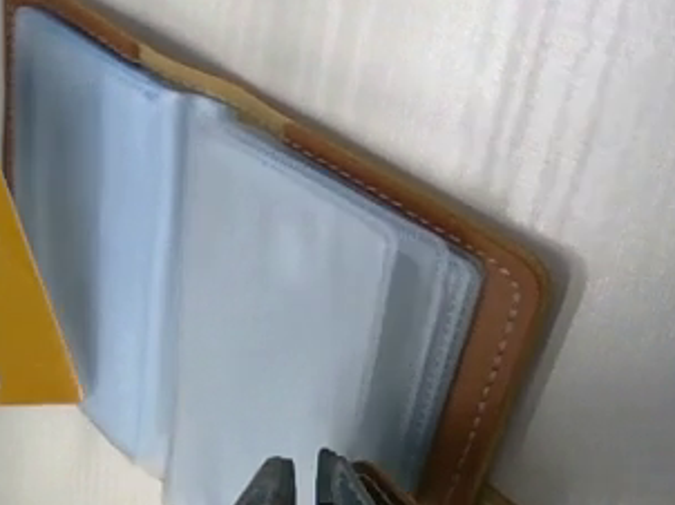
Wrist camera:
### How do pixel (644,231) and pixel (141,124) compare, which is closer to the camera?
Should be pixel (644,231).

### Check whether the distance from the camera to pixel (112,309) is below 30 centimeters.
yep

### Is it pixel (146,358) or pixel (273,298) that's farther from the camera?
pixel (146,358)

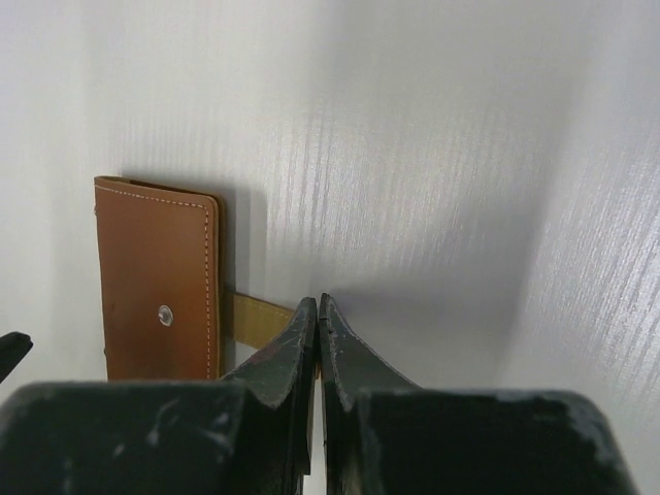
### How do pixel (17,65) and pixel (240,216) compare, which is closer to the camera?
Should be pixel (240,216).

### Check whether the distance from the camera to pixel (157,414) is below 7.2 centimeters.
yep

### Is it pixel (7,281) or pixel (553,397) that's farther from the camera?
pixel (7,281)

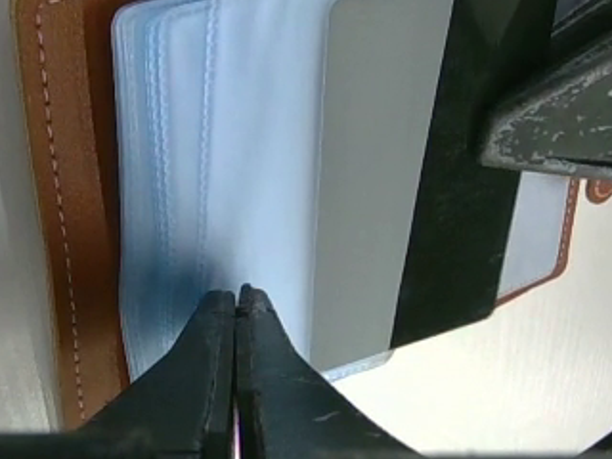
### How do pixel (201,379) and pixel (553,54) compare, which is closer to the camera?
Should be pixel (201,379).

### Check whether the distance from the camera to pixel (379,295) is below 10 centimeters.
nope

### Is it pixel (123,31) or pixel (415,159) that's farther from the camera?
pixel (415,159)

